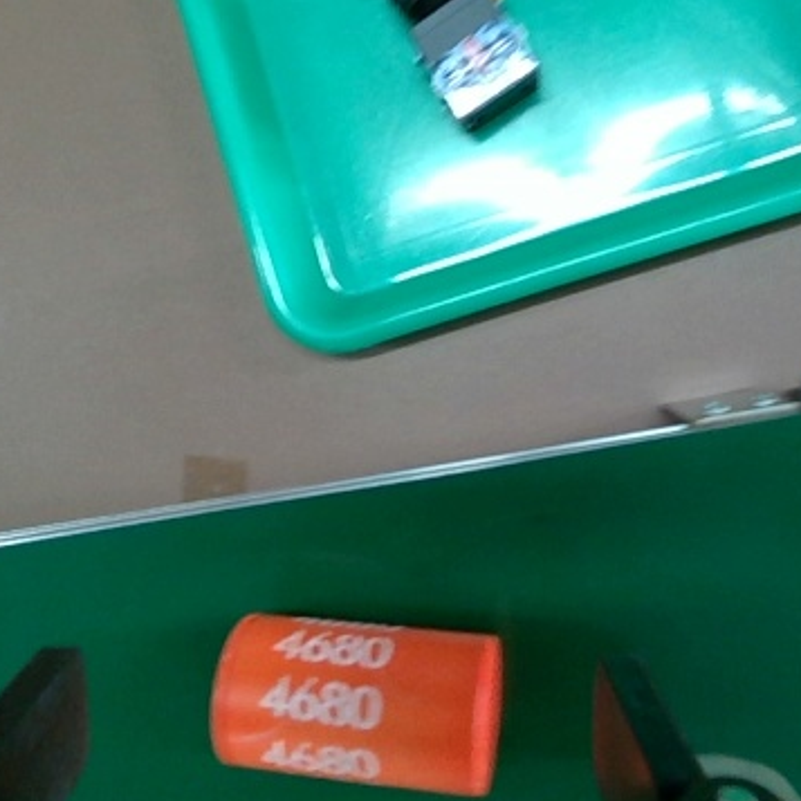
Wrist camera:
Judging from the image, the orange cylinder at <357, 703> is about 8.6 centimeters long.
